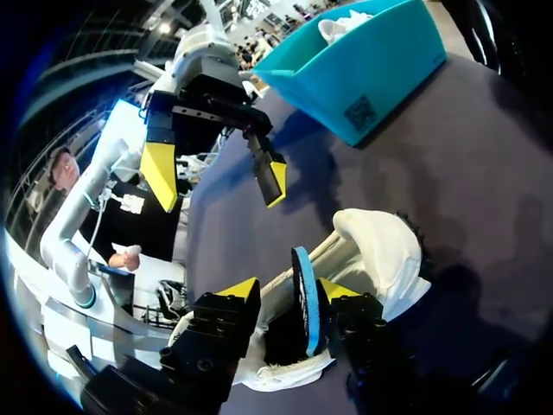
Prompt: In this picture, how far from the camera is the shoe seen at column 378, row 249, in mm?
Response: 80

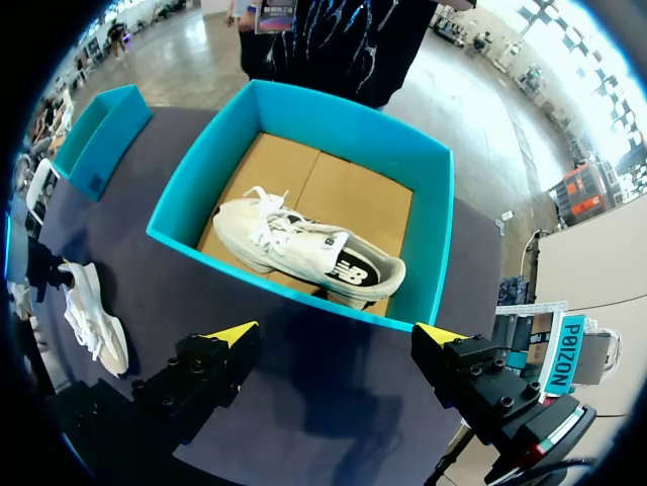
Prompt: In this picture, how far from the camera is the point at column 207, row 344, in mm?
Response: 69

